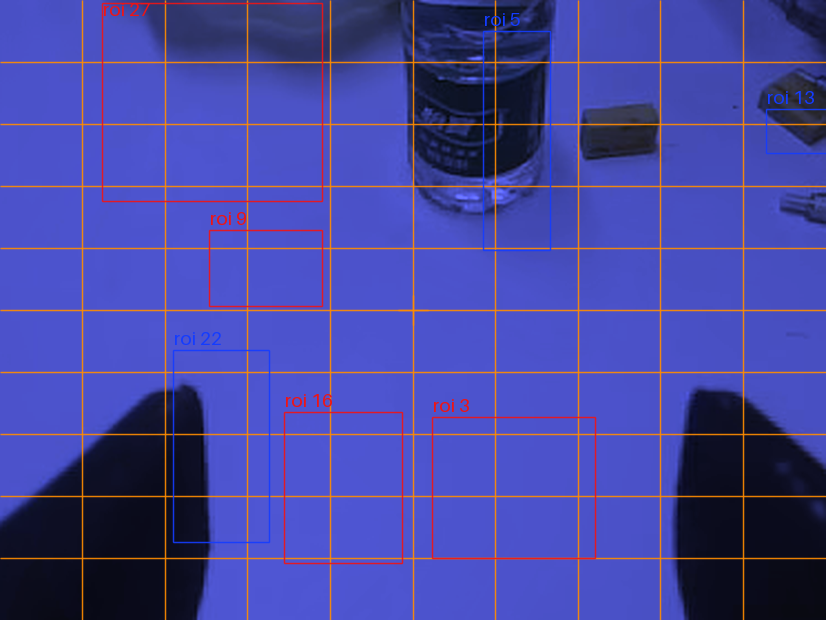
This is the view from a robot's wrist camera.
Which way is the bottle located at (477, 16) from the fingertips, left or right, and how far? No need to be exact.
Right by 0.02 m.
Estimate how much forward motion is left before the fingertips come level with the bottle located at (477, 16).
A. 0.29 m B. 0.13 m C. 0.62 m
A
